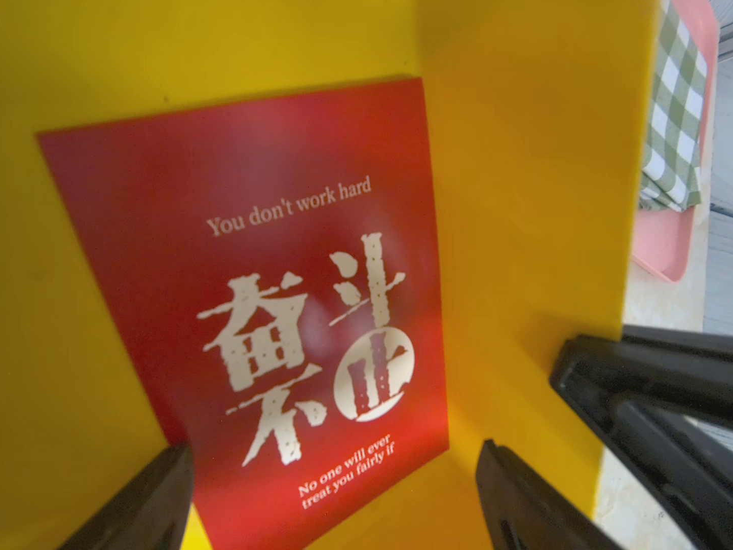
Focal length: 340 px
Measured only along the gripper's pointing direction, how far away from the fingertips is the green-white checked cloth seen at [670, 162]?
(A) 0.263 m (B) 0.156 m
(A)
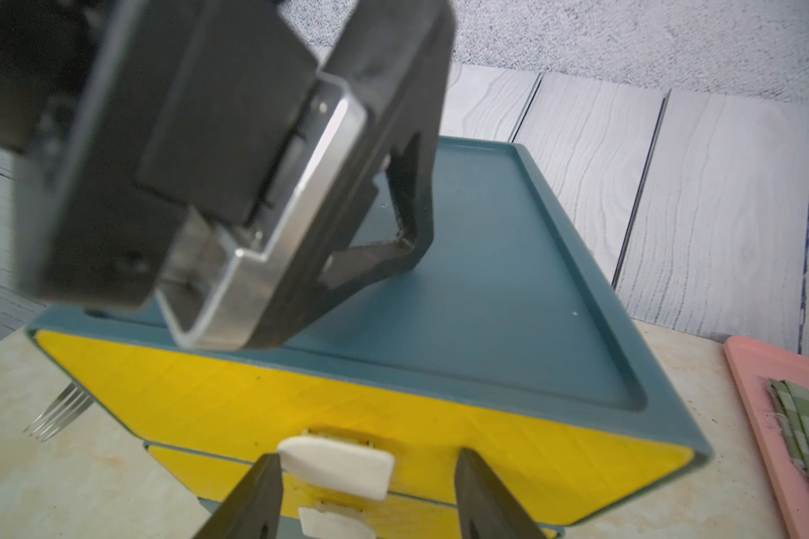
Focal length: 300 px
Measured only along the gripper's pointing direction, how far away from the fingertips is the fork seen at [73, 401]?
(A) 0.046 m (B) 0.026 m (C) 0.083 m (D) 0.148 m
(D)
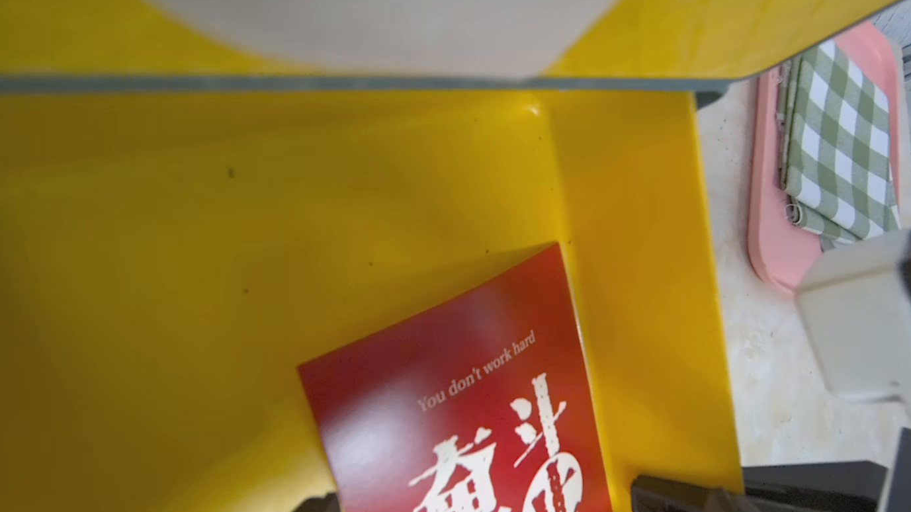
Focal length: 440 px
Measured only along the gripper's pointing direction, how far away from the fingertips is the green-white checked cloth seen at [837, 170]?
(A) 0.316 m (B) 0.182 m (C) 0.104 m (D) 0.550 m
(A)
